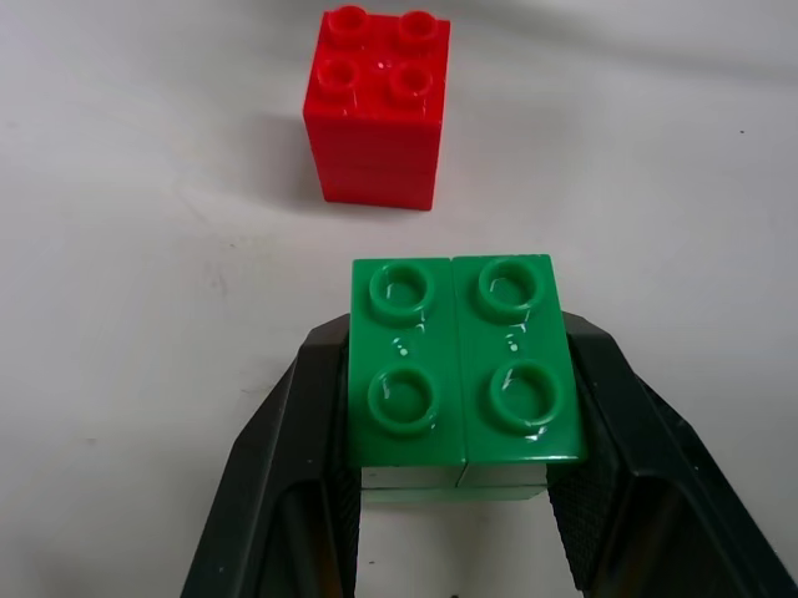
narrower than 3.1 centimetres, the green cube at 405,404? Yes or no?
Yes.
So how long's the green cube at 405,404?
Around 3.6 centimetres.
